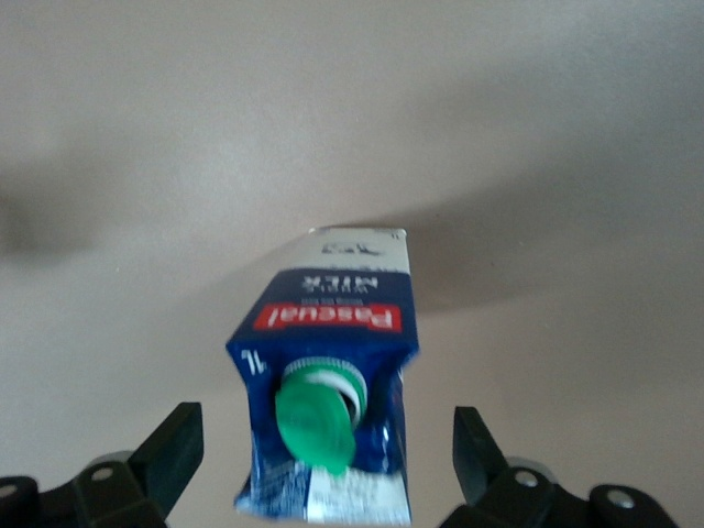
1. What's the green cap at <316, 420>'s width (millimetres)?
28mm or so.
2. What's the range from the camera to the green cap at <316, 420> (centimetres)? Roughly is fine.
Close to 14cm.
